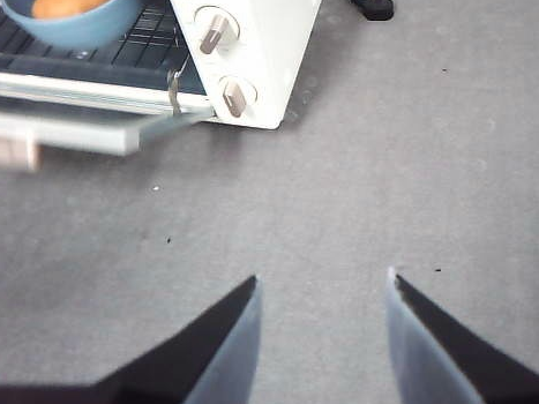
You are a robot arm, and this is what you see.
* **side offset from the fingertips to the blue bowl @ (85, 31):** 213 mm to the left
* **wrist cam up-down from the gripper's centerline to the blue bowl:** 33 mm up
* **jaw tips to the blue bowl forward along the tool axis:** 362 mm
